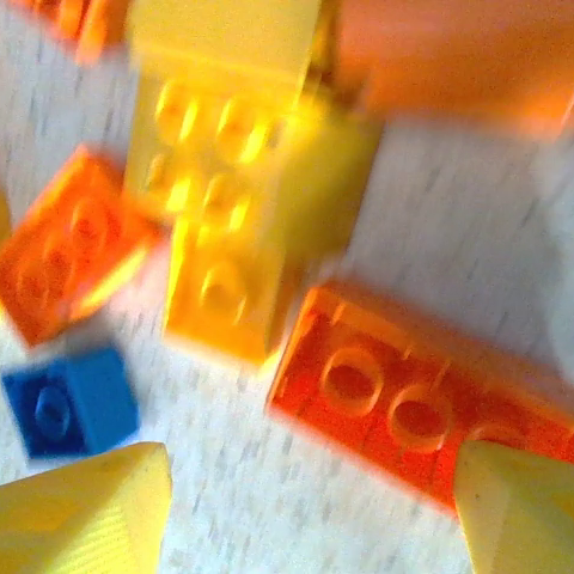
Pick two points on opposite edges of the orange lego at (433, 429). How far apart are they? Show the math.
Actual size ~ 3.6 cm
Edges: (408, 485), (476, 339)
Size in pixels = sqrt((476 - 408)**2 + (485 - 339)**2) = 161 px
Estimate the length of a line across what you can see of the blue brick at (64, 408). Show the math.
Actual size ~ 3.6 cm
Edges: (16, 421), (131, 392)
Size in pixels = sqrt((131 - 16)**2 + (421 - 392)**2) = 119 px
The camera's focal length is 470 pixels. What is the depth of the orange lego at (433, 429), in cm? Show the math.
Distance = focal length * actual size / size in pixels = 470 * 3.6 / 161 = 10.5 cm
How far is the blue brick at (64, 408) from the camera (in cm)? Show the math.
Distance = focal length * actual size / size in pixels = 470 * 3.6 / 119 = 14.2 cm
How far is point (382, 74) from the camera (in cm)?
7.9
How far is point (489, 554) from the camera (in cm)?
7.8
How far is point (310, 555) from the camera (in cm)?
14.2
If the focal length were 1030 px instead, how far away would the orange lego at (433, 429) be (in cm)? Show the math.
Distance = focal length * actual size / size in pixels = 1030 * 3.6 / 161 = 23.0 cm
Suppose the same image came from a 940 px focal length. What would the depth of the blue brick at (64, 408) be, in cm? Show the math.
Distance = focal length * actual size / size in pixels = 940 * 3.6 / 119 = 28.4 cm
